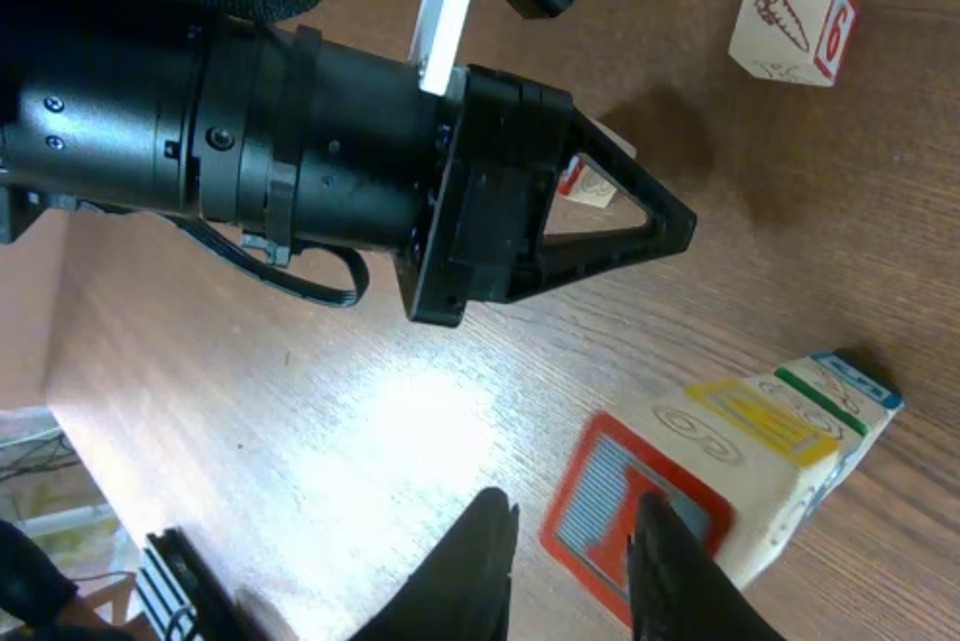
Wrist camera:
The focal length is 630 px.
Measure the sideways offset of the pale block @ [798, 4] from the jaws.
7.5cm right
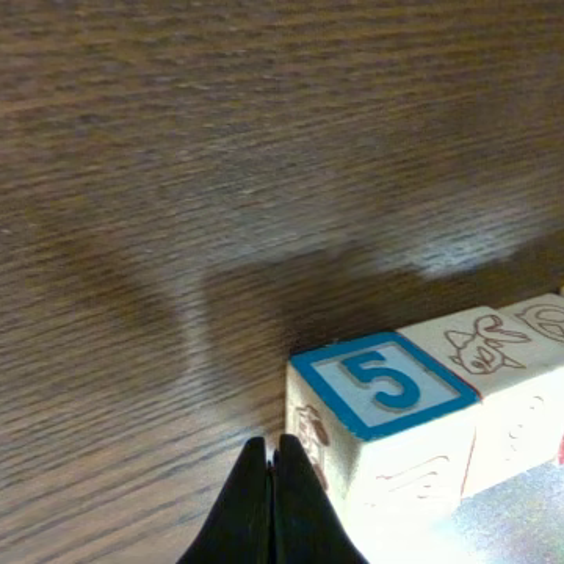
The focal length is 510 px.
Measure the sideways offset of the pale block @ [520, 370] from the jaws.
5.4cm right
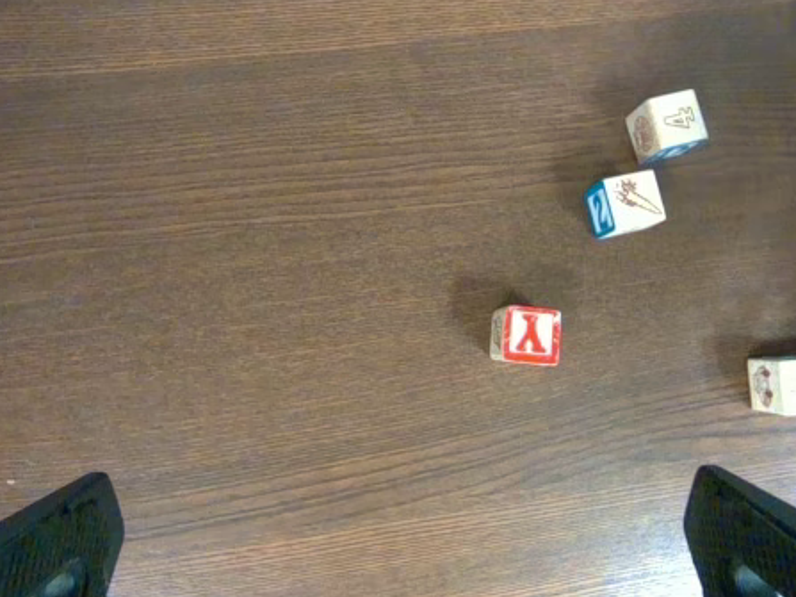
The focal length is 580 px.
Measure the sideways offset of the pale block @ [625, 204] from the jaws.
12.3cm right
